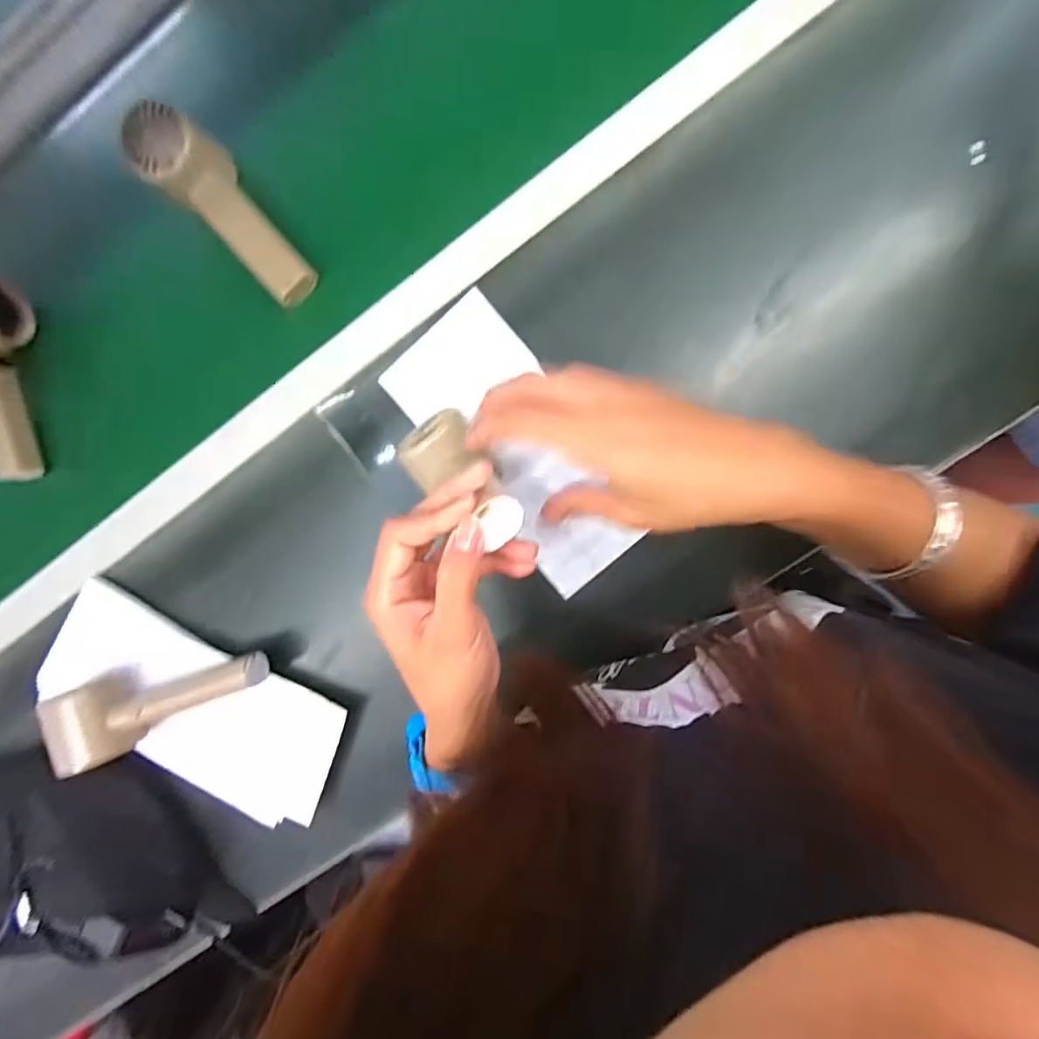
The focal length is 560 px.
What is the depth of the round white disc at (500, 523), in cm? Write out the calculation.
Edge pixels: (497, 494), (497, 550)
True span ~ 2.8 cm
Span in pixels = 550 - 494 = 56 px
Depth = focal length * true span / span in pixels = 560 * 2.8 / 56 = 28.0 cm
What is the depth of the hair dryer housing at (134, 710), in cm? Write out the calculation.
Edge pixels: (45, 749), (264, 654)
True span ~ 18.4 cm
Span in pixels = sqrt((264 - 45)**2 + (749 - 654)**2) = 239 px
Depth = focal length * true span / span in pixels = 560 * 18.4 / 239 = 43.1 cm
